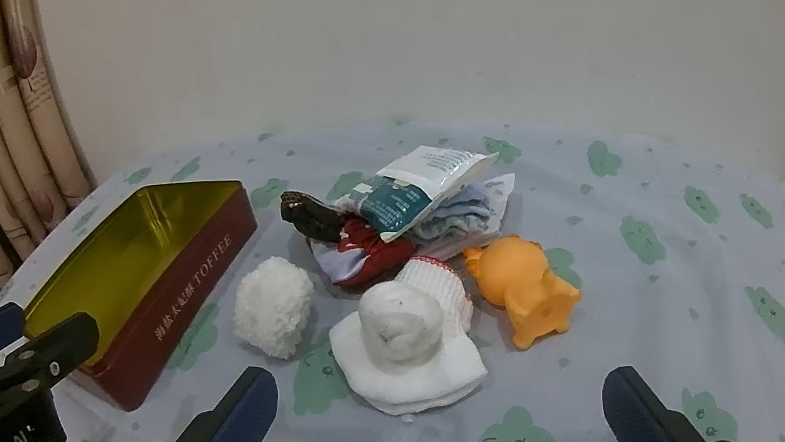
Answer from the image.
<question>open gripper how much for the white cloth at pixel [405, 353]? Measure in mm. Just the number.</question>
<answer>87</answer>
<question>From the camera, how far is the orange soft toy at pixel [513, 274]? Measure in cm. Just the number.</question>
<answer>24.2</answer>
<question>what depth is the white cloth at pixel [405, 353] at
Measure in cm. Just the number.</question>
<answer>19.4</answer>
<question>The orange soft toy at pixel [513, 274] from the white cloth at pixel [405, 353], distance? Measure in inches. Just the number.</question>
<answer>3.5</answer>
